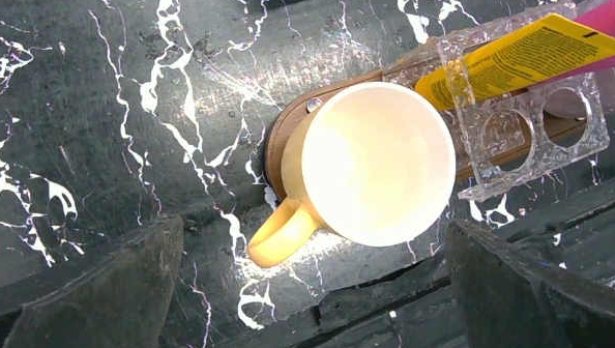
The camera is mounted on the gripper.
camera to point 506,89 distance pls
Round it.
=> Around 25 cm.
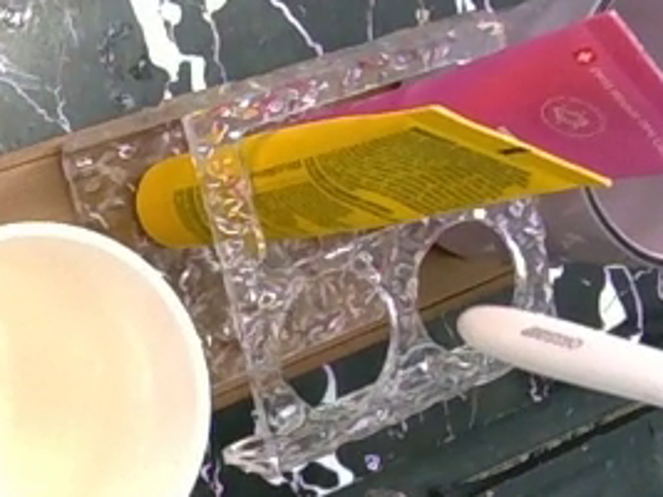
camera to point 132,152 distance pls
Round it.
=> Around 33 cm.
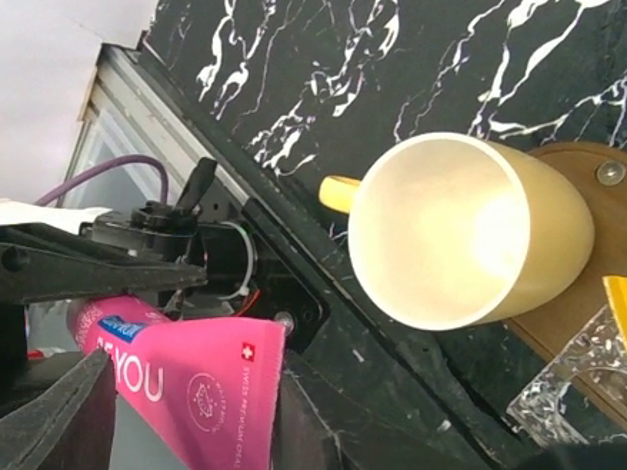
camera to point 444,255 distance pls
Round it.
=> Around 30 cm.
